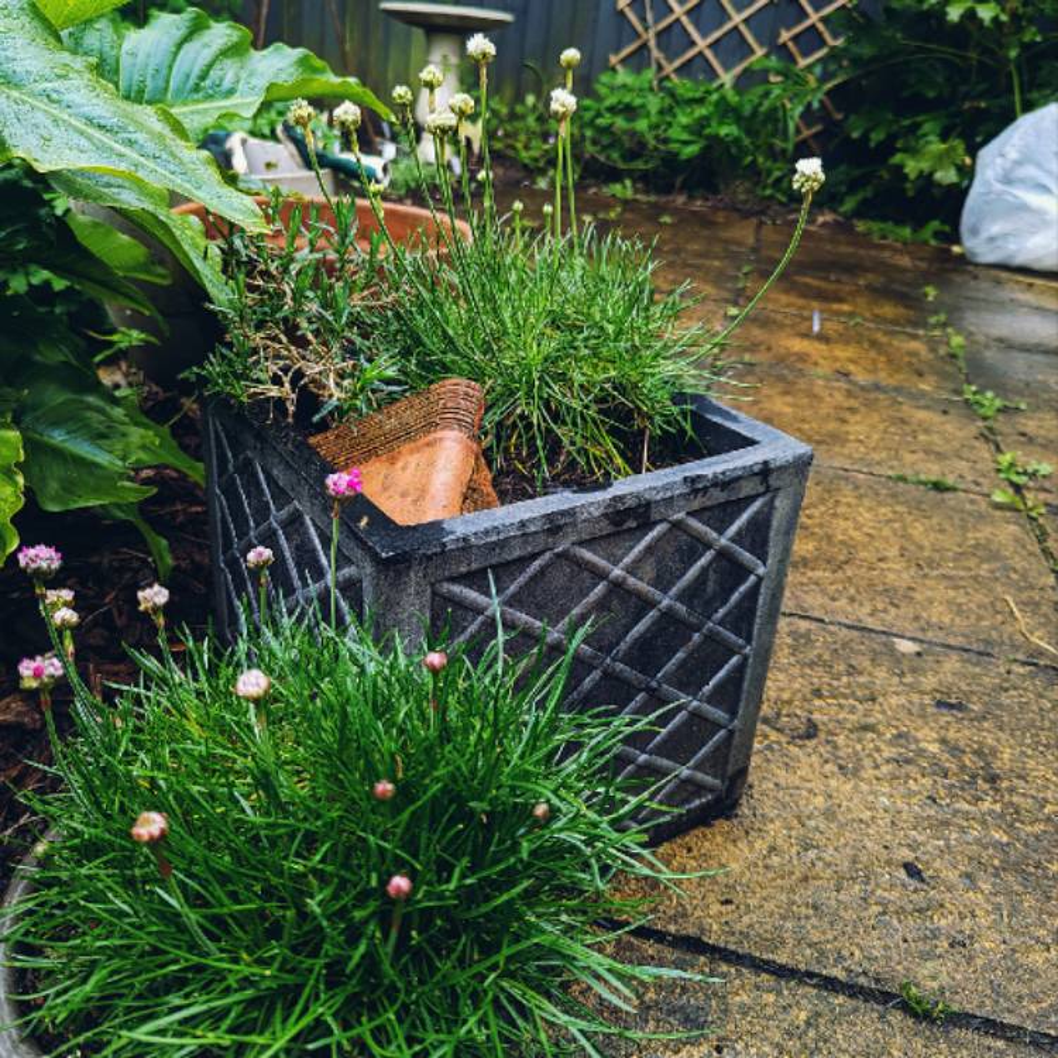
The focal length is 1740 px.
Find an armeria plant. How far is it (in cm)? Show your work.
Pixel: (533, 305)
Endpoints: (296, 106), (682, 440)
Size in pixels = √((682 − 296)² + (440 − 106)²) = 510 px
Physical size ≈ 34.0 cm
Depth = focal length × physical size / size in pixels = 1740 × 34.0 / 510 = 116.0 cm
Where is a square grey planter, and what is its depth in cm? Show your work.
Pixel: (557, 580)
Endpoints: (210, 504), (773, 627)
Size in pixels = √((773 − 210)² + (627 − 504)²) = 576 px
Physical size ≈ 36.1 cm
Depth = focal length × physical size / size in pixels = 1740 × 36.1 / 576 = 109.1 cm
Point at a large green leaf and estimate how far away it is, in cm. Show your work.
Pixel: (206, 68)
Endpoints: (68, 43), (387, 107)
Size in pixels = √((387 − 68)² + (107 − 43)²) = 325 px
Physical size ≈ 24.9 cm
Depth = focal length × physical size / size in pixels = 1740 × 24.9 / 325 = 133.3 cm
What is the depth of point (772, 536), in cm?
113.1
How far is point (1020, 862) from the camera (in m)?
1.203
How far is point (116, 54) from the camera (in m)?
1.329
